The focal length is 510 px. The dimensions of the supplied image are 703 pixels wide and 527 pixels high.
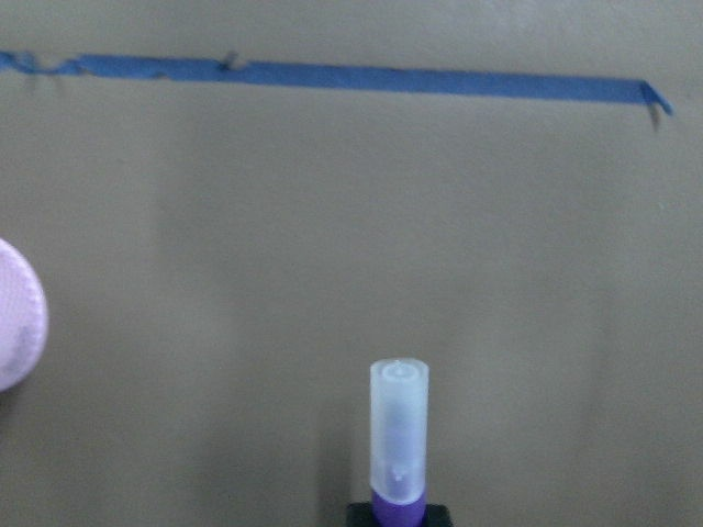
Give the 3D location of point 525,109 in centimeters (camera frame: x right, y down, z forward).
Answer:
(7.2, -6.4, 21.3)

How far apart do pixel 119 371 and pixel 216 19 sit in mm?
167

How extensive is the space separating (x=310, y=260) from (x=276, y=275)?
0.056 feet

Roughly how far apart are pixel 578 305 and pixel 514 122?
0.272ft

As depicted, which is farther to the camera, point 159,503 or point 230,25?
point 159,503

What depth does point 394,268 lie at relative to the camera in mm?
224

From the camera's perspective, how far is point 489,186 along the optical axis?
217 mm

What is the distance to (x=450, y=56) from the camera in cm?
21.4

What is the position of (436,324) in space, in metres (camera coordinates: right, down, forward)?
(0.037, 0.028, 0.224)

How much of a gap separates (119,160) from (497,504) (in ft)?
0.759

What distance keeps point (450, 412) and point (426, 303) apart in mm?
50

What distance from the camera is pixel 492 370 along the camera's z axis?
0.223m

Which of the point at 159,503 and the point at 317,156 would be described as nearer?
the point at 317,156

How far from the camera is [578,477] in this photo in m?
0.223

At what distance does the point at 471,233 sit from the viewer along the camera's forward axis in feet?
0.721

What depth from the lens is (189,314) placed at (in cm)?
23.5

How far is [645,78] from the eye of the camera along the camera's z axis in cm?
20.7

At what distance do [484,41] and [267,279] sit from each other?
139 mm

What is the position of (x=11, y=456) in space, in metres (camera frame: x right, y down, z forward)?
(-0.169, 0.096, 0.250)

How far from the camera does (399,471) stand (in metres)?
0.141

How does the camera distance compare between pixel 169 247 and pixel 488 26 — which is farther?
pixel 169 247
